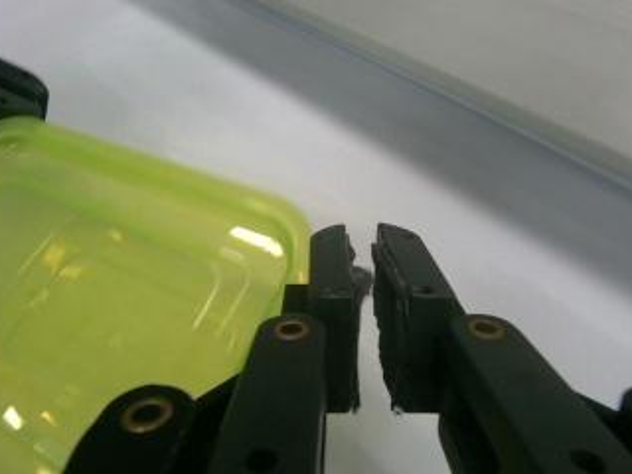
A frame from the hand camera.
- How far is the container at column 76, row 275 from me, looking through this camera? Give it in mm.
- 182 mm
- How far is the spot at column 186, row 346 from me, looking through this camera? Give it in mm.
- 163 mm
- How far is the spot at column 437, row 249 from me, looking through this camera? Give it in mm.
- 169 mm
